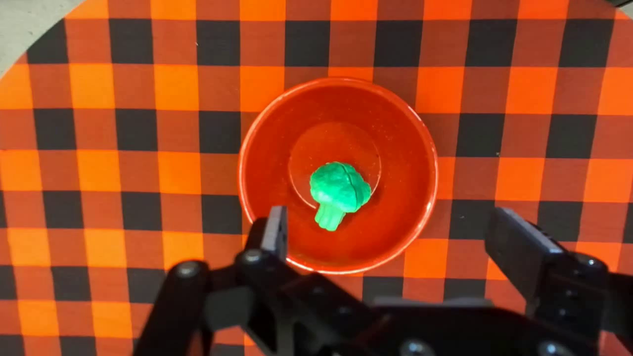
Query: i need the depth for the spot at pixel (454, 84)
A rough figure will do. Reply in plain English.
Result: 33 cm from the camera.
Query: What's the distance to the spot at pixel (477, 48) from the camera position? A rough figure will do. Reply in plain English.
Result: Estimated at 33 cm.
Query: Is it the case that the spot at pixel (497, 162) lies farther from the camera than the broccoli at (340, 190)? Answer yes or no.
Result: yes
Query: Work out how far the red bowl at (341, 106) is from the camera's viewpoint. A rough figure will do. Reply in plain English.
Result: Approximately 32 cm.
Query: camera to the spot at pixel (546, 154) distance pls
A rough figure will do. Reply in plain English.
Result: 34 cm from the camera.
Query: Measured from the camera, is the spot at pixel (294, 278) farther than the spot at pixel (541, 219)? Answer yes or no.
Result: no
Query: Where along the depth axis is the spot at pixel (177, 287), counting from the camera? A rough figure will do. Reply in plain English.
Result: Roughly 10 cm.
